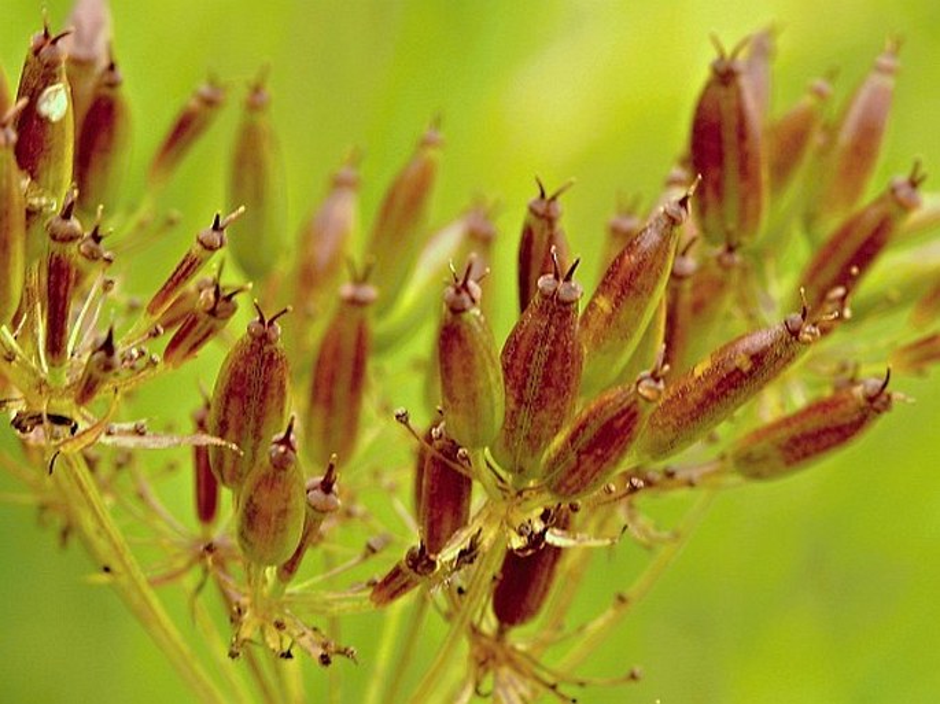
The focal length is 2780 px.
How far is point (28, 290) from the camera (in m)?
0.12
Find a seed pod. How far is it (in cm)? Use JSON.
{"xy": [44, 129], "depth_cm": 12.3}
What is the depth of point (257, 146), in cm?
16.1
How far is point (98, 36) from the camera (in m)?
0.15
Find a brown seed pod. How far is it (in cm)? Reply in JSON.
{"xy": [539, 372], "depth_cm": 12.1}
